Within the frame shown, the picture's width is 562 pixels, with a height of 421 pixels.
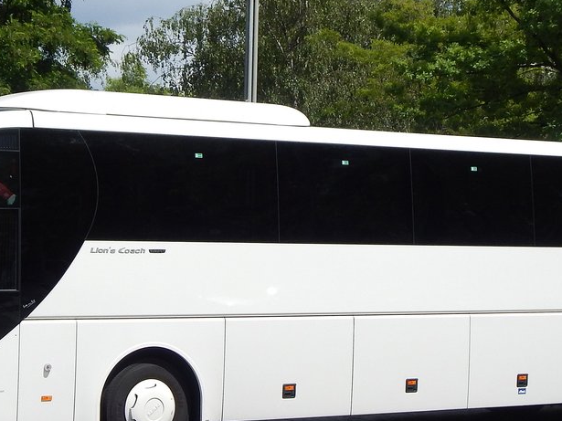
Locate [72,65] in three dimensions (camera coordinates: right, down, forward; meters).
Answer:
(-4.18, -2.92, 23.89)

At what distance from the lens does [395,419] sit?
53.4 ft

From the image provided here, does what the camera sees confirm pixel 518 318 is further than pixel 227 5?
No

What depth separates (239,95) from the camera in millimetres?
45396

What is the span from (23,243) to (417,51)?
15253 millimetres

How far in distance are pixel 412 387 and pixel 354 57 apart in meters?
30.0

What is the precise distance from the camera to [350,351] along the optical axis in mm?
12969

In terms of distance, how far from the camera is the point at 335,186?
42.7 ft

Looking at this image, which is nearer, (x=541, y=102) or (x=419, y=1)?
(x=541, y=102)

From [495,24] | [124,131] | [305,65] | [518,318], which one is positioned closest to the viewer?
[124,131]

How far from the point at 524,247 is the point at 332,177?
110 inches

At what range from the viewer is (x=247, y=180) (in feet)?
40.9

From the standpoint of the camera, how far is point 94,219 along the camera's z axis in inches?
457

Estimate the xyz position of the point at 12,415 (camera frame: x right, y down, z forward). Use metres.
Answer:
(-2.49, 1.90, 11.07)

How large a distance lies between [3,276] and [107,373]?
4.58 feet

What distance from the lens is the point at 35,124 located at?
11528 mm

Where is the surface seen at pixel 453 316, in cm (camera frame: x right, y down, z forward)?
(201, 123, 1362)

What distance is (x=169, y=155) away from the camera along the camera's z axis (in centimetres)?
1212

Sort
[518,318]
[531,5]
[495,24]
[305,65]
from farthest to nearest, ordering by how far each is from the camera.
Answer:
[305,65] > [495,24] > [531,5] > [518,318]

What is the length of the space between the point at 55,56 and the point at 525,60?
9396mm

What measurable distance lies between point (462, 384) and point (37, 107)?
229 inches

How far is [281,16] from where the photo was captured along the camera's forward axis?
4399 centimetres

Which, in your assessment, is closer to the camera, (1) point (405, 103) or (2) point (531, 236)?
(2) point (531, 236)
